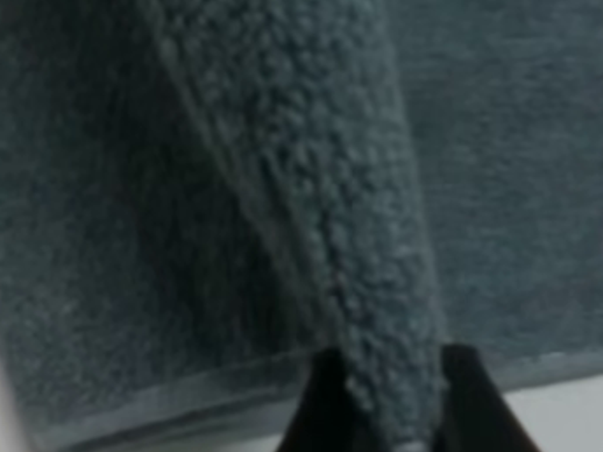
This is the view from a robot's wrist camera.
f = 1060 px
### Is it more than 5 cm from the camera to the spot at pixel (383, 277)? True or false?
true

